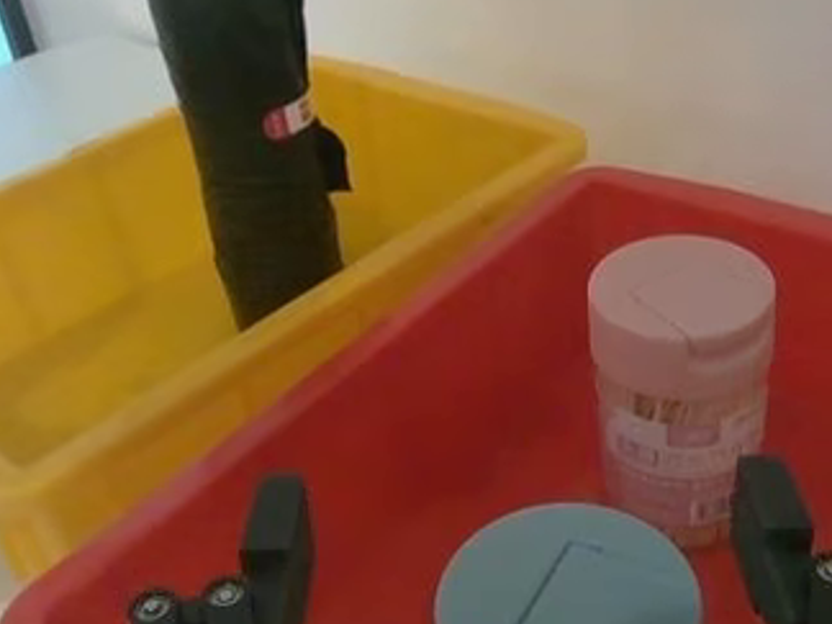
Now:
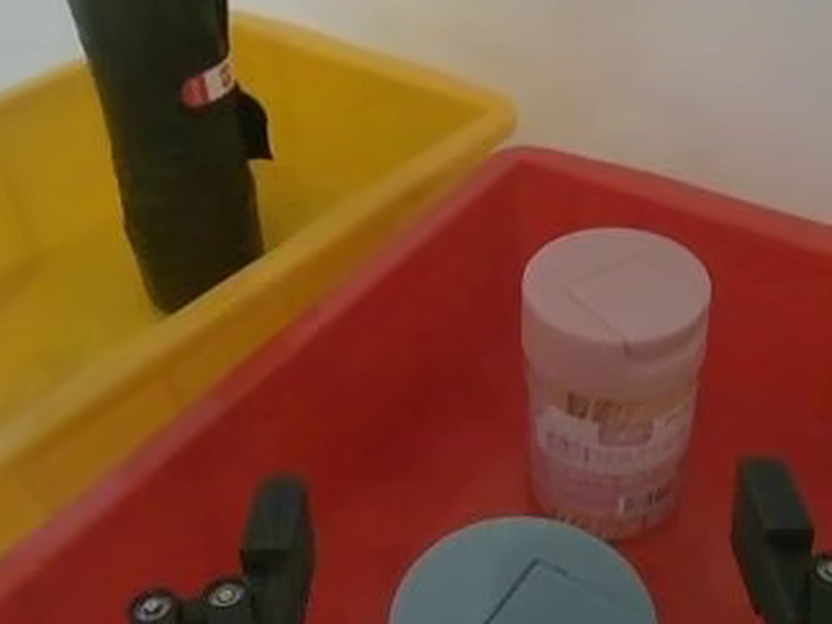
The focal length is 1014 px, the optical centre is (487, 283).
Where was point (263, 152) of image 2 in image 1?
[342, 184]
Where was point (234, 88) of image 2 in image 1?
[314, 122]
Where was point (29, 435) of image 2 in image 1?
[114, 437]
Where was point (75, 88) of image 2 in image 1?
[172, 130]
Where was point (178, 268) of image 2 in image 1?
[261, 292]
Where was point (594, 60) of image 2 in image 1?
[667, 85]
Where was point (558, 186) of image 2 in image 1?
[626, 202]
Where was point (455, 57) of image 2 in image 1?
[533, 90]
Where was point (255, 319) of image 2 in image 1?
[329, 333]
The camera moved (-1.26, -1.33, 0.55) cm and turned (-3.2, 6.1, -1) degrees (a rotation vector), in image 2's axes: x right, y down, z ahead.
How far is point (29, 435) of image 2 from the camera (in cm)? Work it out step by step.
Same point in image 1: (114, 437)
Lens distortion: small
With the camera's turn undone = (114, 437) rotated by (3.2, -6.1, 1) degrees = (-13, 378)
Parallax in y = 378 - 435 = -57 px
Pixels from centre = 378 - 283 = 95 px
Depth = (focal length * move down - pixels from centre * move ahead) / parallax = (1014 * (-1.33) - 95 * 0.55) / (-57) = (-1348.62 - 52.25) / (-57) = -1400.87 / (-57) = 24.6 cm
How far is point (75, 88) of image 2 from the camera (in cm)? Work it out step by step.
Same point in image 1: (172, 130)
Lens distortion: small
With the camera's turn undone = (172, 130) rotated by (3.2, -6.1, 1) degrees = (48, 57)
Parallax in y = 57 - 88 = -31 px
Pixels from centre = 57 - 283 = -226 px
Depth = (focal length * move down - pixels from centre * move ahead) / parallax = (1014 * (-1.33) - (-226) * 0.55) / (-31) = (-1348.62 - (-124.3)) / (-31) = -1224.32 / (-31) = 39.5 cm
